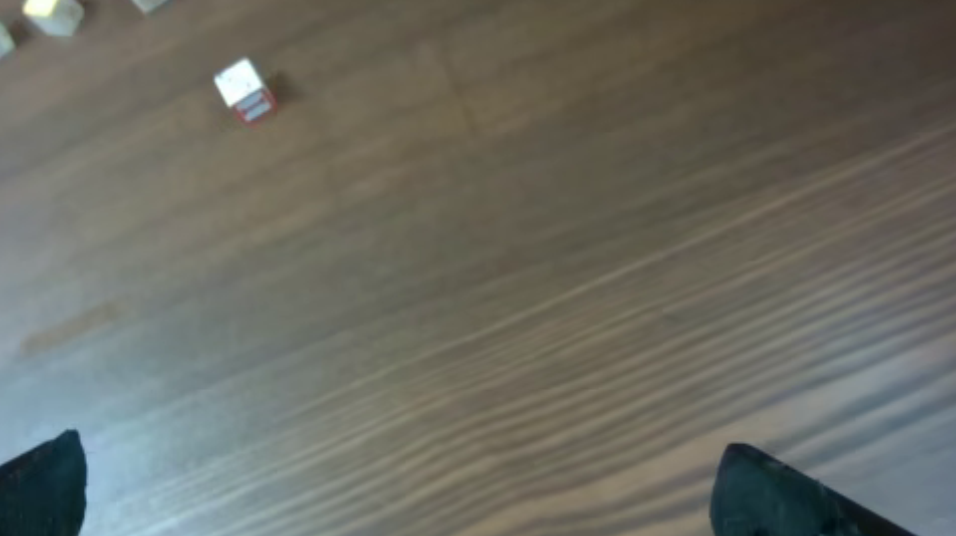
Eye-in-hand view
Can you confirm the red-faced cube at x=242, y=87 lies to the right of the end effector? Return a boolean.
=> False
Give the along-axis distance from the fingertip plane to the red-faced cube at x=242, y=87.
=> About 40.4 centimeters
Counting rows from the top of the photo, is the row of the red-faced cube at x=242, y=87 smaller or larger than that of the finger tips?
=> Smaller
